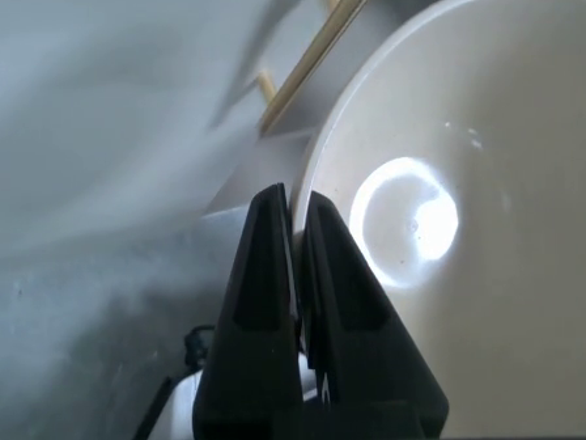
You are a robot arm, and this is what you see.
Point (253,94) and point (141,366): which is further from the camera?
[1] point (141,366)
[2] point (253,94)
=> [1]
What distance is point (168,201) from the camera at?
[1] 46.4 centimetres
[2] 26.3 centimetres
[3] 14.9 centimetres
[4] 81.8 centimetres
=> [1]
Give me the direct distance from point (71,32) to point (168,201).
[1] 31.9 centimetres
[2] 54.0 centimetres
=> [1]
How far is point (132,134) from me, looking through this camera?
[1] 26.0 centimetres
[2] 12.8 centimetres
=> [1]
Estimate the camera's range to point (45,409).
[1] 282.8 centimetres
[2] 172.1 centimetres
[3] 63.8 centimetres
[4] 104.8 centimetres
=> [3]
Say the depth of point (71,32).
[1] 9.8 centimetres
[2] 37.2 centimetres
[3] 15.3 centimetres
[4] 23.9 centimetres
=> [3]
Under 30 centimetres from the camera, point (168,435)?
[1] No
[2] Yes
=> [1]
